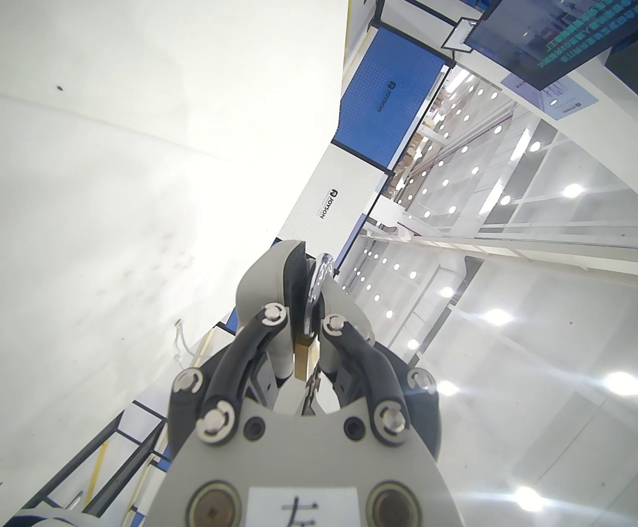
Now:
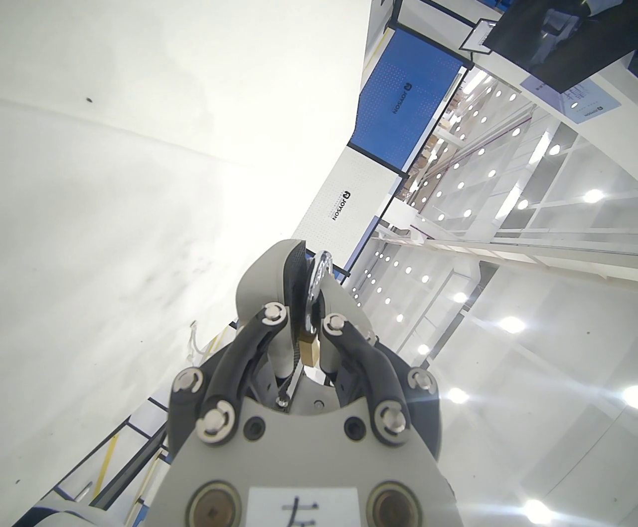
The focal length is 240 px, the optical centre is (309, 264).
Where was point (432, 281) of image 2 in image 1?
[420, 277]
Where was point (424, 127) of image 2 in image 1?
[408, 125]
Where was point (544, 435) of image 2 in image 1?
[531, 423]
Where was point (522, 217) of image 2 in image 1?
[504, 213]
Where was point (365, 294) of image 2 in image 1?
[355, 292]
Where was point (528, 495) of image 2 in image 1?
[519, 482]
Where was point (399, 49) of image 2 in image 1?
[383, 48]
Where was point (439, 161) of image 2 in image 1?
[424, 159]
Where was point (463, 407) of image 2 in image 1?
[453, 399]
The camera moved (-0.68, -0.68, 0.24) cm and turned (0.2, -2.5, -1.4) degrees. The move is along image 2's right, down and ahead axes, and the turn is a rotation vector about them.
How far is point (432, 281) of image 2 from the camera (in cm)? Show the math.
Same point in image 1: (420, 277)
Lens distortion: small
With the camera's turn undone = (420, 277) rotated by (-0.2, 2.5, 1.4) degrees = (433, 281)
Parallax in x = 433 − 432 = 1 px, too small to triangulate
Depth by eye ≈ 854.8 cm
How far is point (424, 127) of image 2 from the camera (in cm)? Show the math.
Same point in image 1: (408, 125)
Lens distortion: small
With the camera's turn undone = (408, 125) rotated by (-0.2, 2.5, 1.4) degrees = (424, 126)
Parallax in y = 126 − 127 = -1 px, too small to triangulate
Depth by eye ≈ 299.3 cm
